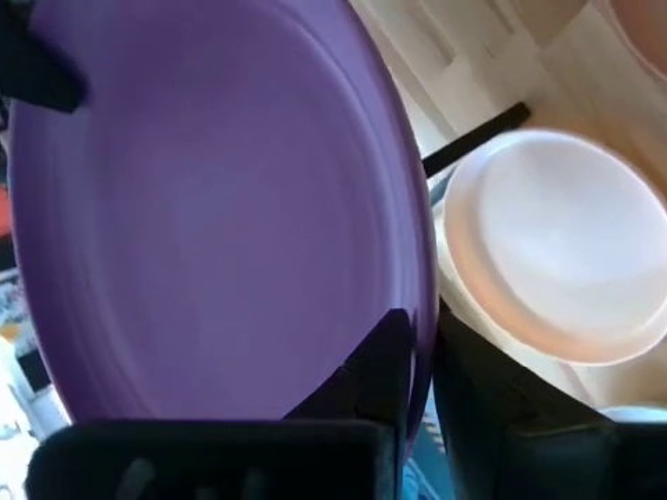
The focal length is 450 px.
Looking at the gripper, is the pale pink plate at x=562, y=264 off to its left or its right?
right
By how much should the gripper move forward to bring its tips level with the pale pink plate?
22.5 centimeters
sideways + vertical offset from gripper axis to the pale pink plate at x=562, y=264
right: 12.6 centimeters; down: 7.0 centimeters
